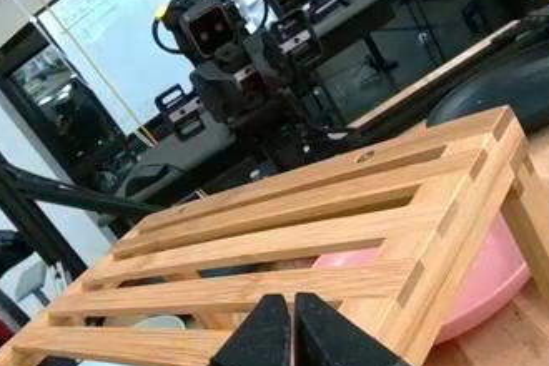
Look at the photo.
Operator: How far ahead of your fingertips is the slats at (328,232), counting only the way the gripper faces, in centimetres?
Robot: Something like 7.6 cm.
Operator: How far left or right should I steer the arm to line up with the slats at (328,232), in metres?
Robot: I'd say 0.020 m to the right.
